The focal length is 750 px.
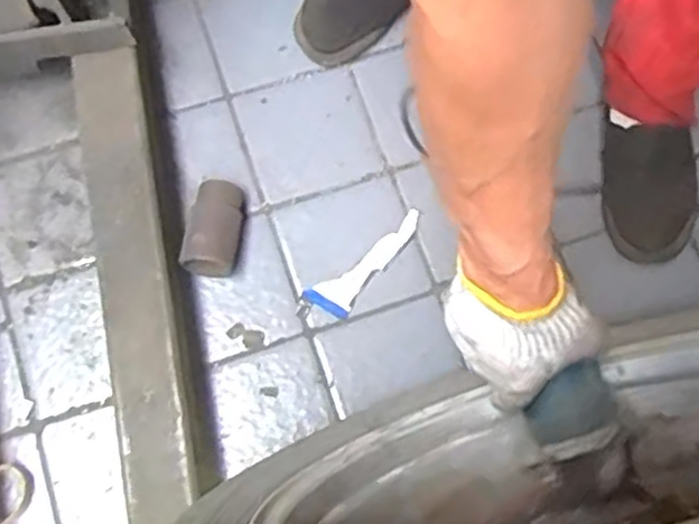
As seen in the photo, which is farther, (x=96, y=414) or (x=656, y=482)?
(x=96, y=414)

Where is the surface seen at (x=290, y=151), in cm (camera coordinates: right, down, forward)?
(-7.1, -13.3, 90.1)

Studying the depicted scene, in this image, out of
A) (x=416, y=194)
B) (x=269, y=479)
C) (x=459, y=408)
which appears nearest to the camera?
(x=269, y=479)

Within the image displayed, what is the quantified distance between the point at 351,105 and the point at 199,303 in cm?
30.0

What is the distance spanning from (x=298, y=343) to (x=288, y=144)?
0.795 ft

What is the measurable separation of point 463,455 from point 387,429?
0.072 metres

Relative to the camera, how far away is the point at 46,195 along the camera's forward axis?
2.874ft

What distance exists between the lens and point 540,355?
515 millimetres

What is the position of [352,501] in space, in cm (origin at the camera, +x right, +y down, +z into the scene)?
(0.2, 19.3, 60.3)

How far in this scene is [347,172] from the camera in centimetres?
88.7

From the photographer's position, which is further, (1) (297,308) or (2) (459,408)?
(1) (297,308)

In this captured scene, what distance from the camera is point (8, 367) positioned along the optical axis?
82.4 cm

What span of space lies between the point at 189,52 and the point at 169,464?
1.638 feet

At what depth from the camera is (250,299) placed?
2.792 feet

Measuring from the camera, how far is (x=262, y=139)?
0.906 metres

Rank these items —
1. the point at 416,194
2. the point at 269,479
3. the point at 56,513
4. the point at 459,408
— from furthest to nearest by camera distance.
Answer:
the point at 416,194, the point at 56,513, the point at 459,408, the point at 269,479

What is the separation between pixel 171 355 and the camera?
2.447 ft

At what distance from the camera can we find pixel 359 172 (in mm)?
890

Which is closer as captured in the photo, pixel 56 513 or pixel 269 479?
pixel 269 479

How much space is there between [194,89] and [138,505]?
19.23 inches

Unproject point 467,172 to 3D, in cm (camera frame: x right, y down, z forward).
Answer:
(6.2, -4.7, 39.0)

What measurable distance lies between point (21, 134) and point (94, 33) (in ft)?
0.568

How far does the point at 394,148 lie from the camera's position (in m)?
0.896
